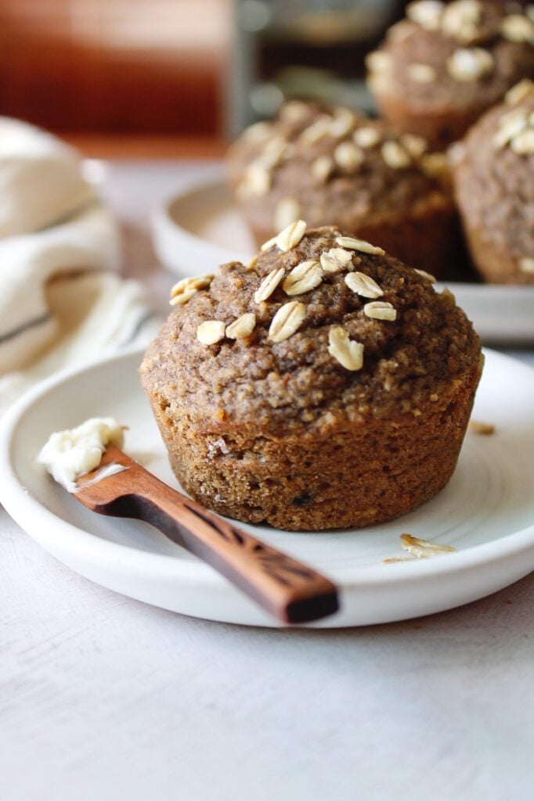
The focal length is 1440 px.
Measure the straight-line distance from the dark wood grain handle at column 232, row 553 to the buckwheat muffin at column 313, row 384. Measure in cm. 4.8 cm
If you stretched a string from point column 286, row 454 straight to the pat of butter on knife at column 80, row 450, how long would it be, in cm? 5.2 cm
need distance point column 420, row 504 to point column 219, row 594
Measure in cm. 6.8 cm
